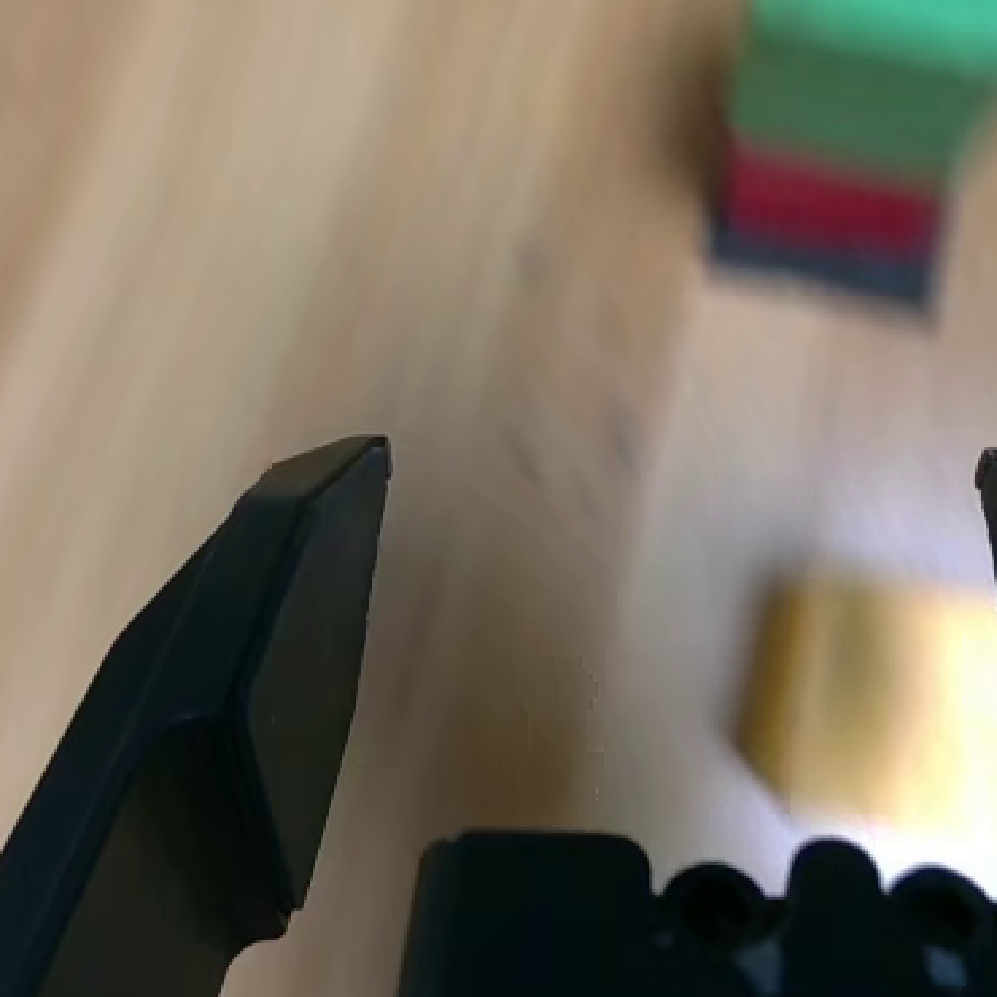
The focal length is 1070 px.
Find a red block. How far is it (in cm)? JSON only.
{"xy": [782, 198], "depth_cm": 21.1}
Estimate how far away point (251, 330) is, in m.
0.221
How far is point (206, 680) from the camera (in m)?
0.077
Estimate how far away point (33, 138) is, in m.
0.232
